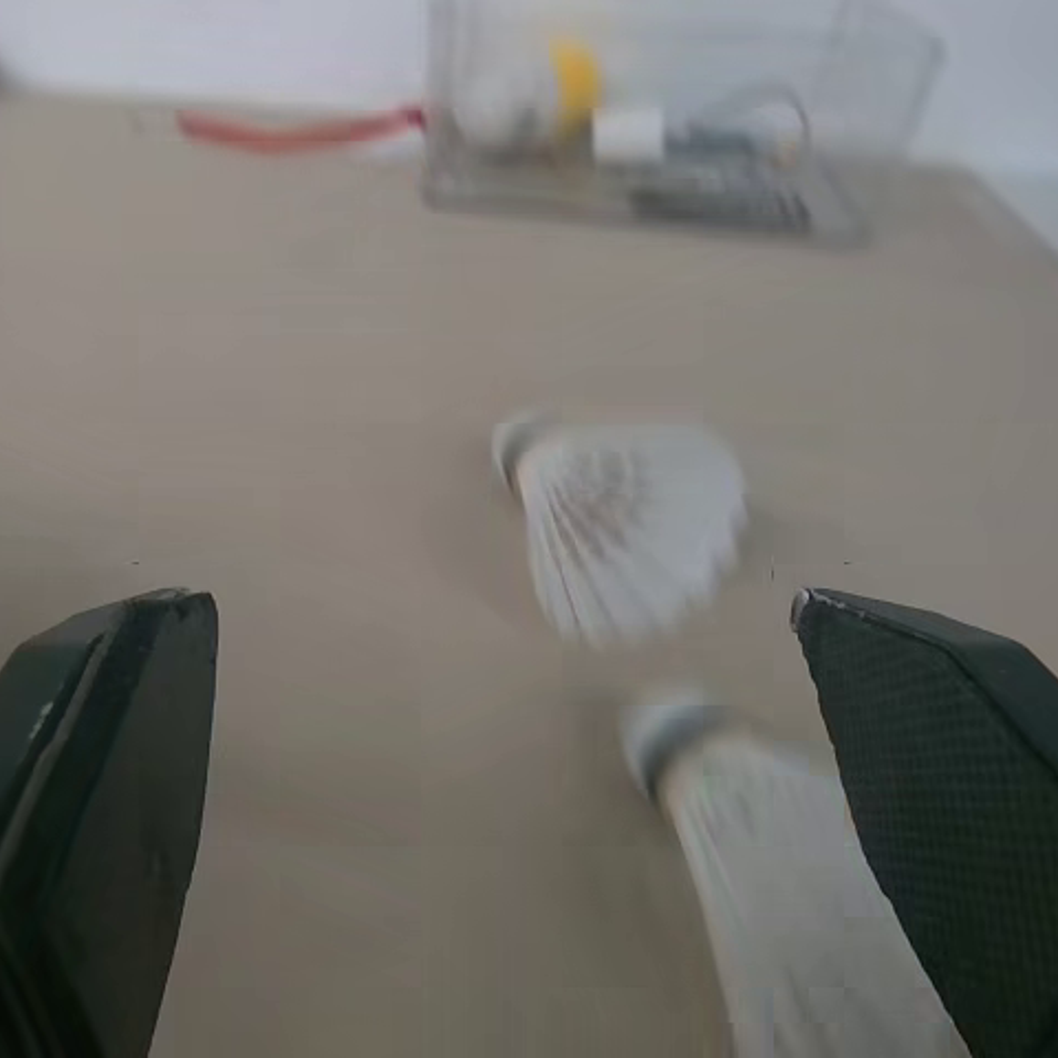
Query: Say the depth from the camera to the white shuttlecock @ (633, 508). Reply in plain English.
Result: The camera is separated from the white shuttlecock @ (633, 508) by 0.211 m.
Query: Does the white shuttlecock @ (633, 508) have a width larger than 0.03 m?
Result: yes
